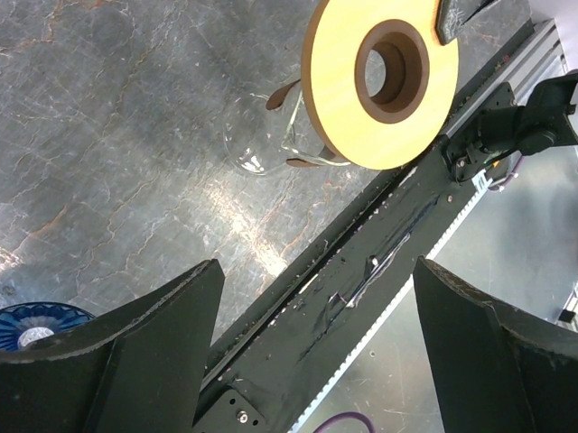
From the lens, the surface at x=358, y=400 is about 49.5 centimeters away.
The surface at x=470, y=300 has a depth from the camera of 9.5 centimeters.
The surface at x=569, y=205 is at a depth of 76.0 centimeters.
The segment joining the surface at x=265, y=265 and the surface at x=569, y=205 has a length of 69.9 centimeters.
The estimated depth of the surface at x=516, y=224 from the camera is 65.9 centimeters.
The image puts the surface at x=488, y=300 at a depth of 9.6 centimeters.
The camera depth at the surface at x=552, y=115 is 45.3 centimeters.
